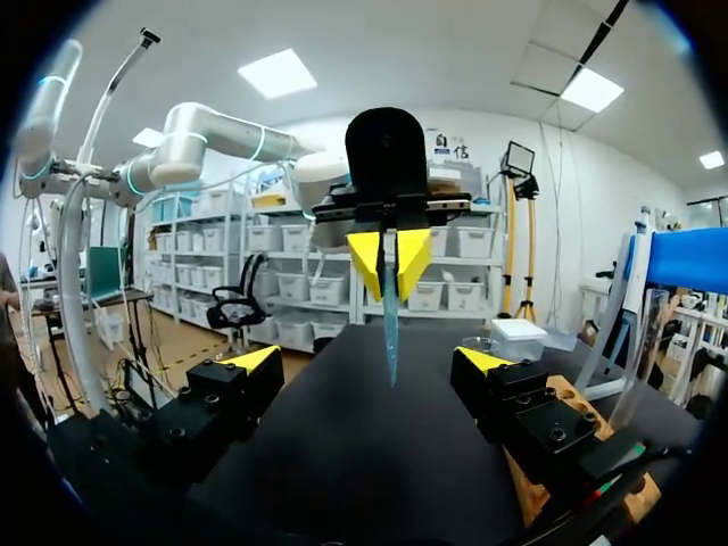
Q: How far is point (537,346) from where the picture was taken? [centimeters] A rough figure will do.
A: It's 40 cm away.
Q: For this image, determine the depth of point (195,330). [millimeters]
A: Depth: 2314 mm.
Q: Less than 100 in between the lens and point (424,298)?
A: Yes
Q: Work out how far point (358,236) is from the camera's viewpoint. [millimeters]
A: Roughly 148 mm from the viewpoint.
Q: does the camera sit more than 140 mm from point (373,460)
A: Yes
